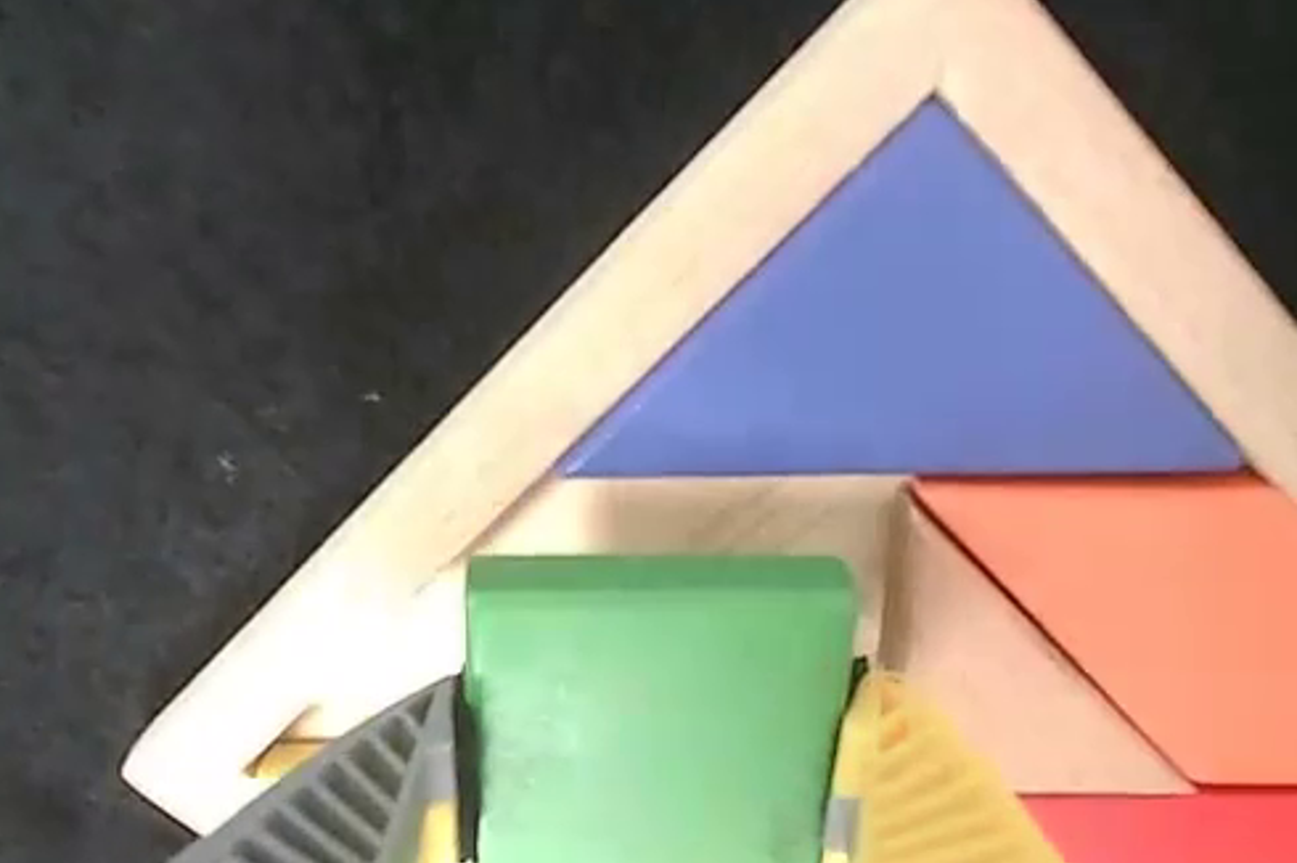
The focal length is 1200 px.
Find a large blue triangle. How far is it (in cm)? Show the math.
Position in the image: (922, 308)
Opposite edges: (901, 125), (901, 472)
Size in pixels = 472 − 125 = 347 px
Physical size ≈ 3.3 cm
Depth = focal length × physical size / size in pixels = 1200 × 3.3 / 347 = 11.4 cm
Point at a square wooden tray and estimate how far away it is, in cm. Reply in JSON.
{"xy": [734, 218], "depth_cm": 10.9}
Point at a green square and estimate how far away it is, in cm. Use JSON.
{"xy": [655, 716], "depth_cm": 11.1}
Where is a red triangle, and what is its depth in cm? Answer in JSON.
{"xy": [1240, 861], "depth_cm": 14.2}
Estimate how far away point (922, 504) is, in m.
0.122
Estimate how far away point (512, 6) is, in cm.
10.5
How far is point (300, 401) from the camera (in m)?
0.123
